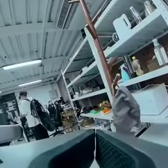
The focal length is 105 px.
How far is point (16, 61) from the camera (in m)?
3.199
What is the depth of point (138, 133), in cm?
149.9
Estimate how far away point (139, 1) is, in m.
1.029
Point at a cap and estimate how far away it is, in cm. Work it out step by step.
Pixel: (126, 108)
Opposite edges: (112, 111), (139, 109)
Apparent span = sqrt((139 - 112)^2 + (111 - 109)^2) = 27 px
True span ≈ 11.0 cm
Distance from the camera = focal length * true span / apparent span = 105 * 11.0 / 27 = 42.8 cm
